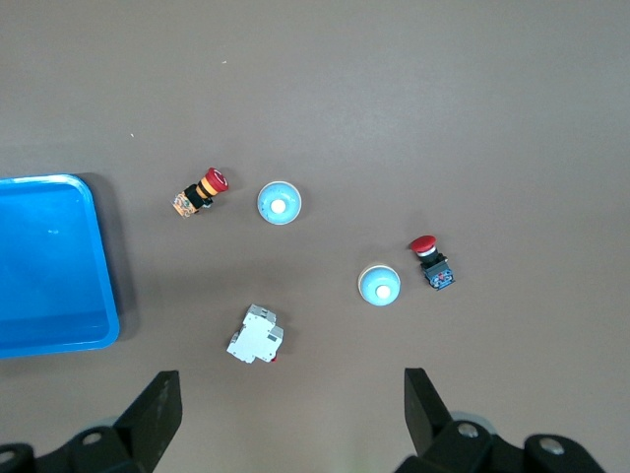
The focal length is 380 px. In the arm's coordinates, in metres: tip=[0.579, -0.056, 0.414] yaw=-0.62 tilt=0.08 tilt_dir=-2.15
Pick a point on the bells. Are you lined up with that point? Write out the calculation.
Bells: at (280, 203)
Going straight down, the gripper lands at: (306, 224)
Gap right in the picture ≈ -0.035 m
Gap up in the picture ≈ 0.035 m
Picture right, in the arm's axes = (cos(yaw), sin(yaw)) = (cos(-0.62), sin(-0.62)) = (0.814, -0.581)
Picture up, in the arm's axes = (-sin(yaw), cos(yaw)) = (0.581, 0.814)
Move = gap right · picture right + gap up · picture up = -0.035 · (0.814, -0.581) + 0.035 · (0.581, 0.814) = (-0.008, 0.049) m
Target = tip + move = (0.579, -0.056) + (-0.008, 0.049) = (0.571, -0.007) m
Length of the move = √((-0.008)² + 0.049²) = 0.050 m
Lined up (within 0.02 m)? 0.050 ≥ 0.02, so no
